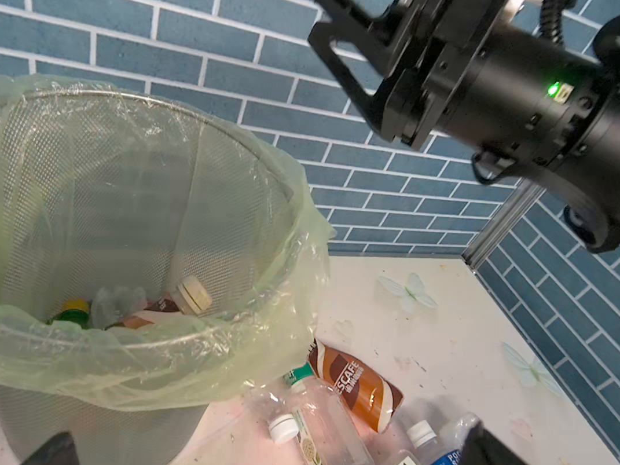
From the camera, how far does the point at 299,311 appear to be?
0.237 meters

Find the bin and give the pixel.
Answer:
(147, 311)

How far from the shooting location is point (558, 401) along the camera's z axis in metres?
0.729

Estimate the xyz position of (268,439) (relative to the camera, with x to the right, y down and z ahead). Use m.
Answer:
(-0.053, 0.233, 0.474)

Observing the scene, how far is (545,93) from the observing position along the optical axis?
17.5 cm

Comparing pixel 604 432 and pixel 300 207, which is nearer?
pixel 300 207

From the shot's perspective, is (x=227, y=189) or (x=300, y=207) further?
(x=227, y=189)

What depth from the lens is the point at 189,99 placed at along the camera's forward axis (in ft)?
1.597

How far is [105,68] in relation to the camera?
424 mm

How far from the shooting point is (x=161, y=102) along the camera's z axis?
0.352 m

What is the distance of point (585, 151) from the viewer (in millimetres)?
177

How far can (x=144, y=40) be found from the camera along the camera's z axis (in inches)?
16.59

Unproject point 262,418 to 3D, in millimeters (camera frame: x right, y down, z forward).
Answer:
(-60, 208, 470)

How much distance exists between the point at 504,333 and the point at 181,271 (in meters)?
0.649

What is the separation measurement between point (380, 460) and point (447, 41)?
1.599 feet

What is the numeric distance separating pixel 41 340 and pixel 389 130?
0.629 ft

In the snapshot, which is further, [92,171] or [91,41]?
[91,41]

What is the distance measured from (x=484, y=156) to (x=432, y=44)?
2.15 inches
